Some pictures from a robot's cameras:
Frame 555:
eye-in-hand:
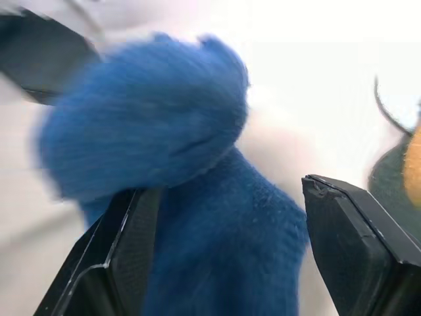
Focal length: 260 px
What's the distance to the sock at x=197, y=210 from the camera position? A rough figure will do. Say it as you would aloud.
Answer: ten centimetres
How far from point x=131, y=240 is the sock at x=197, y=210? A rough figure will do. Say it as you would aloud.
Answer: four centimetres
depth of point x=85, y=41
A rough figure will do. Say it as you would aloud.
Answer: twelve centimetres
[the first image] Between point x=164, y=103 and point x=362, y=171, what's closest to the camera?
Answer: point x=164, y=103
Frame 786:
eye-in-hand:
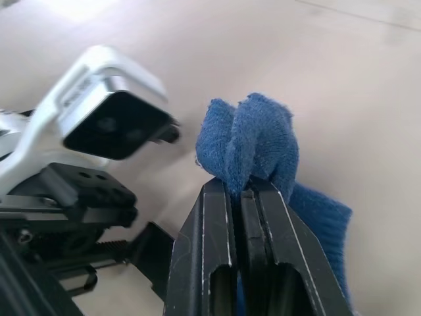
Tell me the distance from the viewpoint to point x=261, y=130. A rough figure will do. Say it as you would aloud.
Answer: ten centimetres
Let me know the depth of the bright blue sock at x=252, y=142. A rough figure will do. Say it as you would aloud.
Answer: nine centimetres
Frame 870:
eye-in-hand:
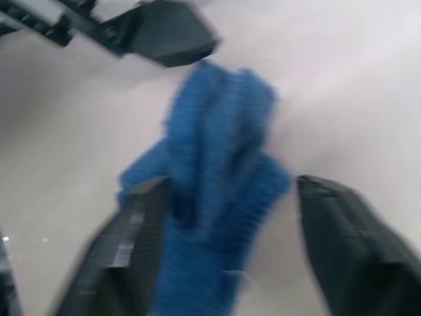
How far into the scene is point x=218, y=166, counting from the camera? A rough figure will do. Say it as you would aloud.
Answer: eleven centimetres
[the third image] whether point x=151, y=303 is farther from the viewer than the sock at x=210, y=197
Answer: no
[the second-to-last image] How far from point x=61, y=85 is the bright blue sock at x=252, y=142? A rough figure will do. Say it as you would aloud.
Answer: ten centimetres
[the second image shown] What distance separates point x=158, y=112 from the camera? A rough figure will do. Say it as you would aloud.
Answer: fourteen centimetres
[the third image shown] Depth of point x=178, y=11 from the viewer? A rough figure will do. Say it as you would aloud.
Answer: thirteen centimetres
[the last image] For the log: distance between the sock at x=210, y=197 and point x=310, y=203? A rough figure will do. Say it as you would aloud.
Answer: four centimetres
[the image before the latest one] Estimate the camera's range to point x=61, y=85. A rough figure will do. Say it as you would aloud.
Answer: twelve centimetres
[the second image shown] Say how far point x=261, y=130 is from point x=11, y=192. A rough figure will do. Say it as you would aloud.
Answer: twelve centimetres
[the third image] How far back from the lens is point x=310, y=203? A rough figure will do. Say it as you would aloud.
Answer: nine centimetres
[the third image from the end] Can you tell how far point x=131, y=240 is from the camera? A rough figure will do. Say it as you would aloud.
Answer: seven centimetres
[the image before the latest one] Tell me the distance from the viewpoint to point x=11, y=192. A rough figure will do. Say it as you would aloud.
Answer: twelve centimetres
